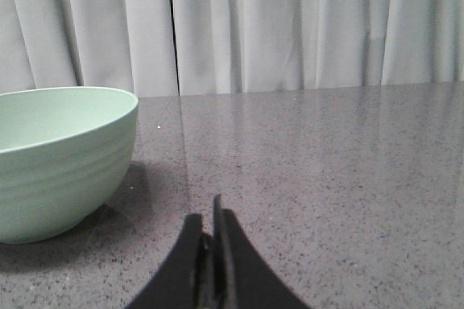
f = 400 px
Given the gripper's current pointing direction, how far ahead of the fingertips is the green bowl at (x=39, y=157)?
5.3 inches
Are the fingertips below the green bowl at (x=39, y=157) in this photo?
yes
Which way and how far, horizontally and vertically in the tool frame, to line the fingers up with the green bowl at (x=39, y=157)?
left by 4.3 inches, down by 1.3 inches
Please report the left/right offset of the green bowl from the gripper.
left by 4.3 inches
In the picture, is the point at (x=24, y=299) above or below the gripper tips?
below
